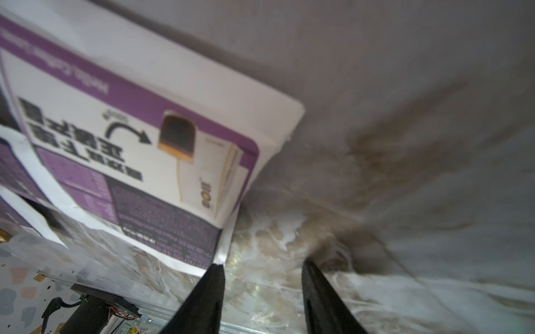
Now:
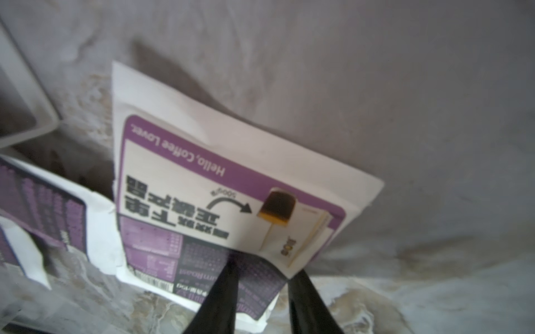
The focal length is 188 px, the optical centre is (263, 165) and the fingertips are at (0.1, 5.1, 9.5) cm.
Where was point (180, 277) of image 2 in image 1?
[123, 221]
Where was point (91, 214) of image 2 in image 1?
[19, 152]
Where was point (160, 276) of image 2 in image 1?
[105, 217]
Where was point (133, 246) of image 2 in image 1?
[66, 183]
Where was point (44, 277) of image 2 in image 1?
[56, 237]
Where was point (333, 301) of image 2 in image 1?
[297, 233]
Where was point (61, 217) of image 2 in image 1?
[2, 163]
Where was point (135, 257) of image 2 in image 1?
[74, 195]
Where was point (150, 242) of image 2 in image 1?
[78, 180]
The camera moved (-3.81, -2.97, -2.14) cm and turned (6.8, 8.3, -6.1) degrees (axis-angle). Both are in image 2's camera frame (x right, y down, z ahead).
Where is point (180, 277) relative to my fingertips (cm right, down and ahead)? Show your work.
In image 1: (123, 221)
Lens distortion: small
Corrected for the turn = (123, 221) rotated by (-6.8, -8.3, 6.1) degrees = (60, 236)
Disparity in x = 60 - 180 = -120 px
Pixels from centre = 60 - 263 = -203 px
Depth = (focal length * move right - pixels from centre * move ahead) / disparity = (188 * (-3.81) - (-203) * (-2.14)) / (-120) = (-716.28 - 434.42) / (-120) = -1150.7 / (-120) = 9.6 cm
Right of the camera: about -4.2 cm
Down from the camera: about 5.3 cm
Offset = (right, down, depth) - fingertips = (-4.2, 5.3, 9.6) - (0.1, 5.1, 9.5) = (-4.3, 0.2, 0.1) cm
If I closed now, would that point be between the fingertips? maybe
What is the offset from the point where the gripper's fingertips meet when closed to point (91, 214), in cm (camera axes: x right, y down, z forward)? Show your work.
In image 1: (19, 152)
Lens distortion: small
Corrected for the turn = (19, 152) rotated by (-6.8, -8.3, 6.1) degrees = (-66, 140)
Disparity in x = -66 - 91 = -157 px
Pixels from centre = -66 - 263 = -329 px
Depth = (focal length * move right - pixels from centre * move ahead) / disparity = (188 * (-3.81) - (-329) * (-2.14)) / (-157) = (-716.28 - 704.06) / (-157) = -1420.34 / (-157) = 9.0 cm
Right of the camera: about -8.3 cm
Down from the camera: about 2.2 cm
Offset = (right, down, depth) - fingertips = (-8.3, 2.2, 9.0) - (0.1, 5.1, 9.5) = (-8.4, -2.9, -0.5) cm
If I closed now, would that point be between the fingertips? no
